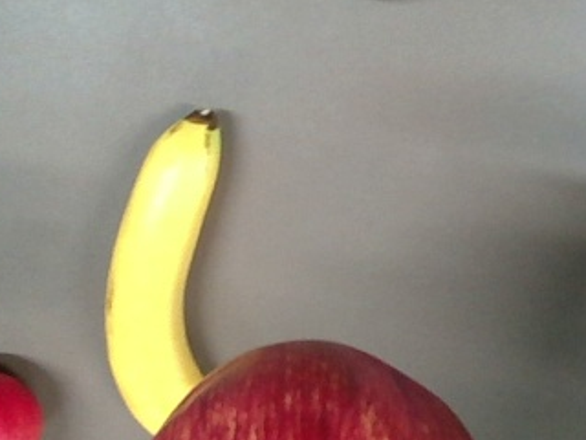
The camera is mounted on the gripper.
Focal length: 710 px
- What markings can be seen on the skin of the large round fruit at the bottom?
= It has pale, yellowish streaks and flecks.
- depth from camera for pixel x=136, y=48
I need it in m. Just the number.
= 0.366
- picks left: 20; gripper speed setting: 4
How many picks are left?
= 20 picks
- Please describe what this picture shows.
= A yellow banana lies on a plain grey surface, with a large red apple in front of its lower end and part of another red object at the left edge.
- Depth of the banana near x=158, y=264 from the viewer, in m? Just the number.
= 0.354
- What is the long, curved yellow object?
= It is a banana.
- If I'm looking through this camera, how far away is pixel x=528, y=292, in m? Just the number.
= 0.383
